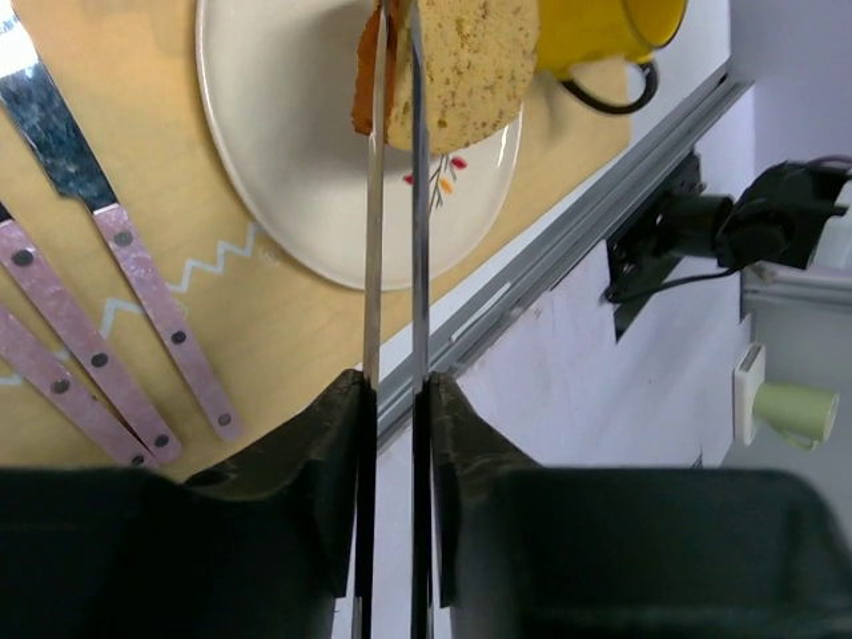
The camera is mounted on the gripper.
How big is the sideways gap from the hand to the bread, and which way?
Right: 3.1 cm.
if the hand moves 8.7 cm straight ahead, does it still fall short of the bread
Yes.
